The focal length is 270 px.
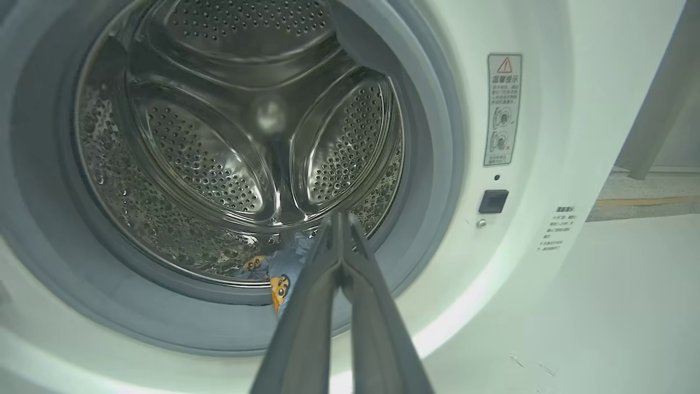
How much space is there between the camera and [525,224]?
0.233 m

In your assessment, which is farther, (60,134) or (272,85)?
(272,85)

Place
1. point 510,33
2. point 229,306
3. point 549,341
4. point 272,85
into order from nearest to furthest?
point 510,33 < point 229,306 < point 272,85 < point 549,341

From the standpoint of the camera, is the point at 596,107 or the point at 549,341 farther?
the point at 549,341

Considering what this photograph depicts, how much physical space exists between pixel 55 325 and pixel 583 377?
931 millimetres

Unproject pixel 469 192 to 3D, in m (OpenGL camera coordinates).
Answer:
(0.101, -0.001, -0.220)

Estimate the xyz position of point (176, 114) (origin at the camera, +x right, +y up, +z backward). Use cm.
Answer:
(-31.2, 14.0, -47.9)

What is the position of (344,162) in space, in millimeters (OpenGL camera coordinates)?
(-8, 60, -563)

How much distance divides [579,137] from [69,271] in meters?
0.398

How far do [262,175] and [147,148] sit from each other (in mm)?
213

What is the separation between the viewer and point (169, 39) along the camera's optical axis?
0.419 metres

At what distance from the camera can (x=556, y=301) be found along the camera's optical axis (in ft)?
2.617

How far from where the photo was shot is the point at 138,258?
26.4 cm

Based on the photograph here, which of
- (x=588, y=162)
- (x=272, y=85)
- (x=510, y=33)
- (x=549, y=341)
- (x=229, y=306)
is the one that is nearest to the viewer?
(x=510, y=33)

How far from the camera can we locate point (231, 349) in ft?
0.829

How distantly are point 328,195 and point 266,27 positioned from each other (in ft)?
1.085

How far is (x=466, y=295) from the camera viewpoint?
0.894 ft

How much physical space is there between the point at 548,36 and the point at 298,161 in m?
0.449

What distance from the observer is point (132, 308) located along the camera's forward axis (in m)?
0.226

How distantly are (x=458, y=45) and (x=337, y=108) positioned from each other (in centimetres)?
37.1

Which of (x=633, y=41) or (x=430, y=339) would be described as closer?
(x=633, y=41)

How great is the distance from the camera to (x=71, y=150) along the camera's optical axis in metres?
0.209

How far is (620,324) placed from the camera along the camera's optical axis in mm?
718
